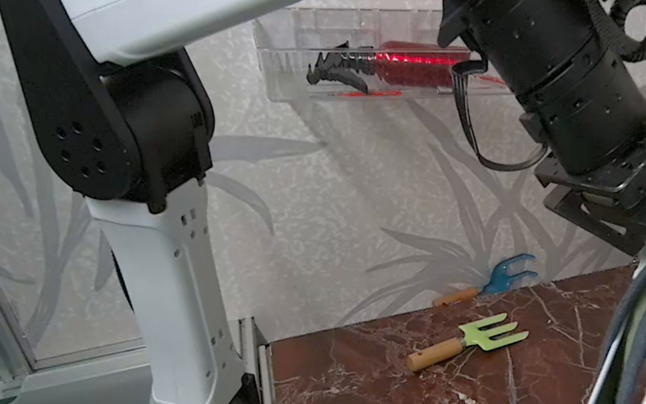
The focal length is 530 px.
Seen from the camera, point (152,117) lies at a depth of thirty-nine centimetres.
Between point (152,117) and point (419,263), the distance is fifty-eight centimetres.
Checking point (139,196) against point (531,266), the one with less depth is point (139,196).
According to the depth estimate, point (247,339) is eighty-three centimetres from the camera.
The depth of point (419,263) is eighty-eight centimetres.
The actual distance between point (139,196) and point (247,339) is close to forty-seven centimetres.
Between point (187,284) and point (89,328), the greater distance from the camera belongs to point (89,328).
